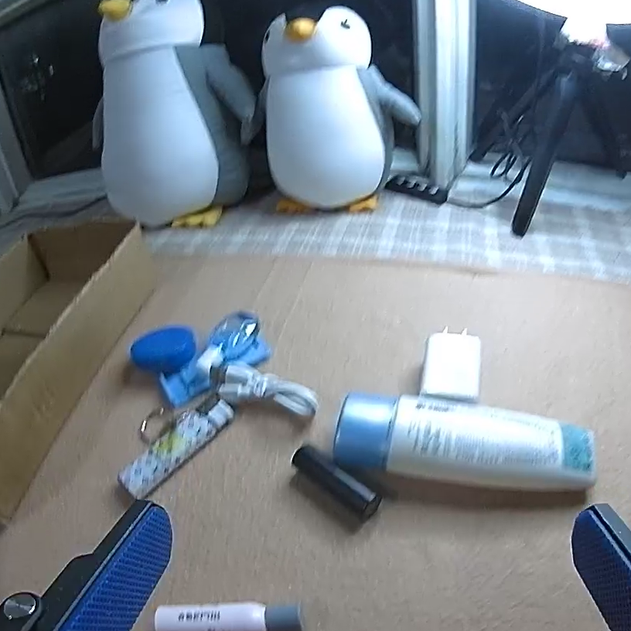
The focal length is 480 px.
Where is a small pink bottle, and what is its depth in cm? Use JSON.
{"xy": [229, 625], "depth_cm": 18.3}
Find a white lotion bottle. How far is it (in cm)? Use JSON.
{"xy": [465, 442], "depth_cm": 23.6}
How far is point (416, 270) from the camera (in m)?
0.386
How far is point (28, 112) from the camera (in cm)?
52.6
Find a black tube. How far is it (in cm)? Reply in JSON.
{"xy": [335, 489], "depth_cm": 23.9}
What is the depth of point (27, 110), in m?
0.522
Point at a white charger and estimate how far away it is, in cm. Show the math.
Position in the image: (451, 365)
Edge pixels: (423, 361), (480, 368)
Size in pixels = sqrt((480 - 423)^2 + (368 - 361)^2) = 57 px
Real size ≈ 3.5 cm
Depth = focal length * real size / size in pixels = 480 * 3.5 / 57 = 29.5 cm
